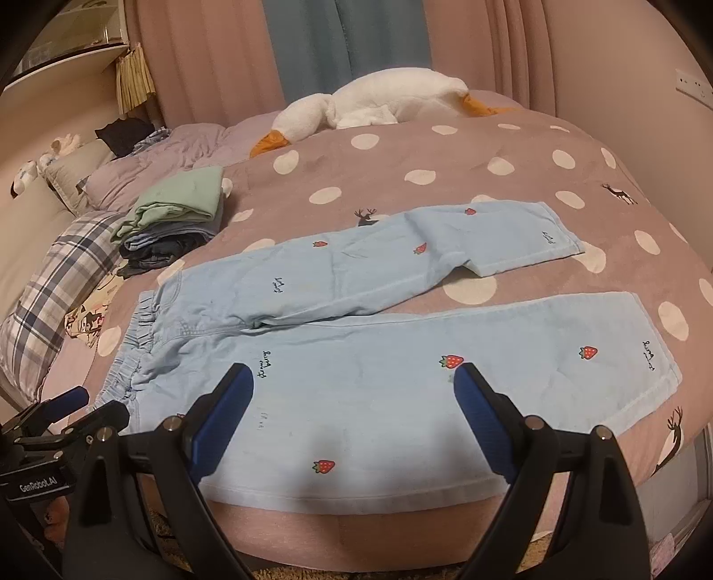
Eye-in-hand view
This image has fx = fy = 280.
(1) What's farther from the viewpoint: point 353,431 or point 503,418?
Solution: point 353,431
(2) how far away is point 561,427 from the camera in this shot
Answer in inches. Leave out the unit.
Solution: 6.3
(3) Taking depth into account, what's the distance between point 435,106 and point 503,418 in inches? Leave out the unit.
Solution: 33.2
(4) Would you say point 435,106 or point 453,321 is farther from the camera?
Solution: point 435,106
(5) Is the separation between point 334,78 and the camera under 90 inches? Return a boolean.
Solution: True
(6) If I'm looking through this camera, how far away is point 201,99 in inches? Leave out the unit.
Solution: 42.5
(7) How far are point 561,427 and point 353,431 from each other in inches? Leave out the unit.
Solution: 7.1
